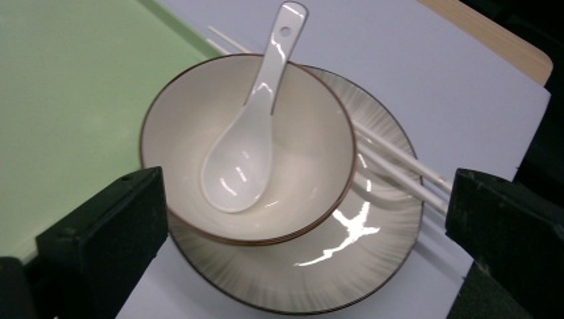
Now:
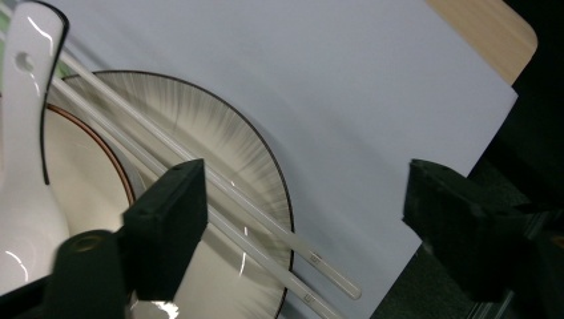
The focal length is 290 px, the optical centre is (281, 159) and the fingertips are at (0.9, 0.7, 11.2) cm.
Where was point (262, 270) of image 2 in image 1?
[395, 192]
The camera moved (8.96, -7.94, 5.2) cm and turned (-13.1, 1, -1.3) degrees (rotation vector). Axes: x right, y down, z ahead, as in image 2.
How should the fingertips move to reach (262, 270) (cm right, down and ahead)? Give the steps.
Same point in image 1: (395, 192)
Lens distortion: small
With the camera's turn undone = (395, 192) rotated by (13.1, -1, 1.3) degrees = (389, 128)
Parallax in y = 128 - 270 = -142 px
Pixels from centre = 128 - 159 = -31 px
Depth = (focal length · move down - pixels from centre · move ahead) / parallax = (290 · (-7.94) - (-31) · 5.2) / (-142) = (-2302.6 - (-161.2)) / (-142) = -2141.4 / (-142) = 15.1 cm
Right of the camera = (x - centre x) · depth / focal length = (262 - 281) · 15.1 / 290 = -1.0 cm
Down from the camera = (y - centre y) · depth / focal length = (270 - 159) · 15.1 / 290 = 5.8 cm
Offset = (right, down, depth) - fingertips = (-1.0, 5.8, 15.1) - (0.9, 0.7, 11.2) = (-1.9, 5.1, 3.9) cm
Between the fingers? no
